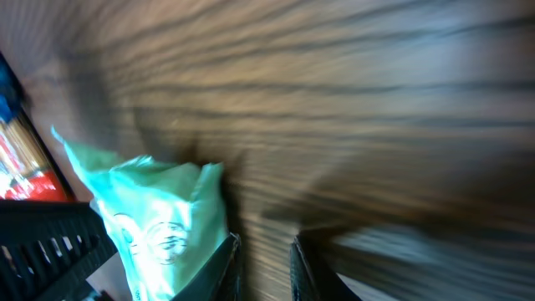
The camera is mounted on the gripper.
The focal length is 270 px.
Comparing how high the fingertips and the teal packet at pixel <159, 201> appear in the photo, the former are lower.
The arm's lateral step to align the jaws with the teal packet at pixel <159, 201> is 3.5 cm left.
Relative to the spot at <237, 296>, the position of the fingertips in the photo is higher.
